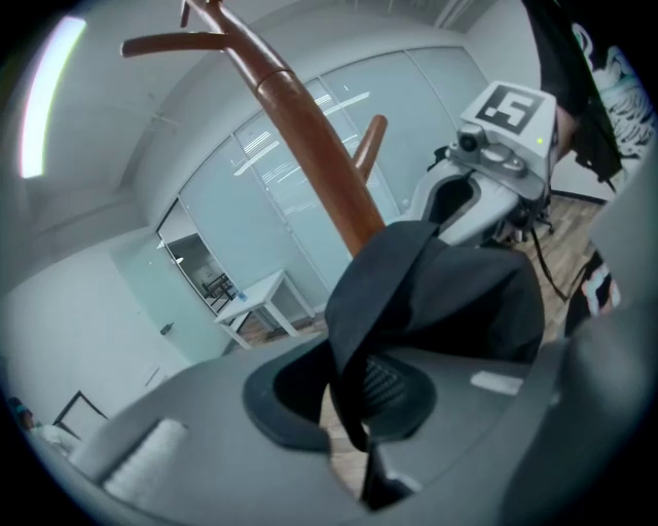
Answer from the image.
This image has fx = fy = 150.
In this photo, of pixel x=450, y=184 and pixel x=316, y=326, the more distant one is pixel x=316, y=326.
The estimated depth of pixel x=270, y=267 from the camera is 1.83 m.
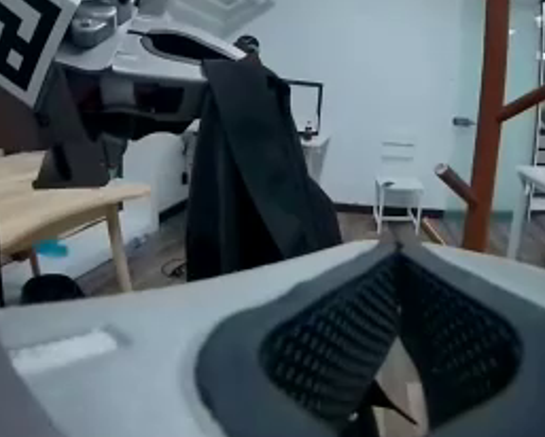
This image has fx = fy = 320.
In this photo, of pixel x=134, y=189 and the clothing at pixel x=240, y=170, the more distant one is pixel x=134, y=189.
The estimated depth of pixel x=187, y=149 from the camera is 3.14 m.
